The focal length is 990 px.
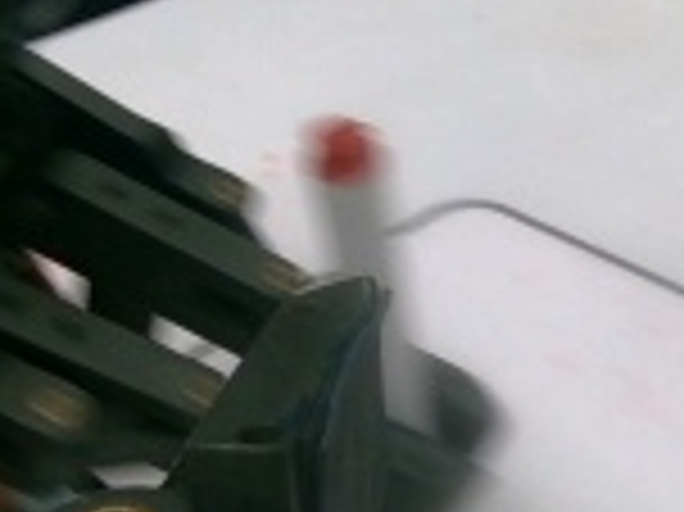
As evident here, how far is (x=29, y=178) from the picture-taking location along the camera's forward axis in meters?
0.194

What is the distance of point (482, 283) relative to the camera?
0.995ft

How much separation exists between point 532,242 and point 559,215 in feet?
0.067

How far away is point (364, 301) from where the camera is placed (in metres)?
0.095

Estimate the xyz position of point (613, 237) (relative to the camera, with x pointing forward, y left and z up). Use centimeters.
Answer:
(31.7, -9.0, 0.6)

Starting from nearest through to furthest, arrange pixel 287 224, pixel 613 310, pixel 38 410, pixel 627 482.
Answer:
pixel 38 410 < pixel 627 482 < pixel 613 310 < pixel 287 224

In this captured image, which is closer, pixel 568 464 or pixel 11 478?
pixel 11 478

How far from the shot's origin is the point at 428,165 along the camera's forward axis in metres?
0.371

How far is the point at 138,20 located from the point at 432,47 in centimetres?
15.6

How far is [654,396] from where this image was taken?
0.824 ft

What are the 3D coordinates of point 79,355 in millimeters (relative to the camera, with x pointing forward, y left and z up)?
(165, 40, -16)

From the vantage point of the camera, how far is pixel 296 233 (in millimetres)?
345

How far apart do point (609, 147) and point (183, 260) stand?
0.222m

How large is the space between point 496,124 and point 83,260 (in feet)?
0.745

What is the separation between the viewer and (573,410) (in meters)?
0.252

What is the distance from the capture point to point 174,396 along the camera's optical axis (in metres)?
0.162

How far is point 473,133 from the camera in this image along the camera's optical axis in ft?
1.267

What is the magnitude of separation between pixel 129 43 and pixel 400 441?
376 millimetres

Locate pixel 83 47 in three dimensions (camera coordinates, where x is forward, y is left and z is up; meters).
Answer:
(0.499, 0.118, 0.097)

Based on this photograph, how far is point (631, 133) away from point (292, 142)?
132 mm

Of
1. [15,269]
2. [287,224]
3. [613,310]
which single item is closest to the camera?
[15,269]

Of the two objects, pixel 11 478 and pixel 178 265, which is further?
pixel 178 265

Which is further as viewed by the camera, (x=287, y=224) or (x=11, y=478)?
(x=287, y=224)
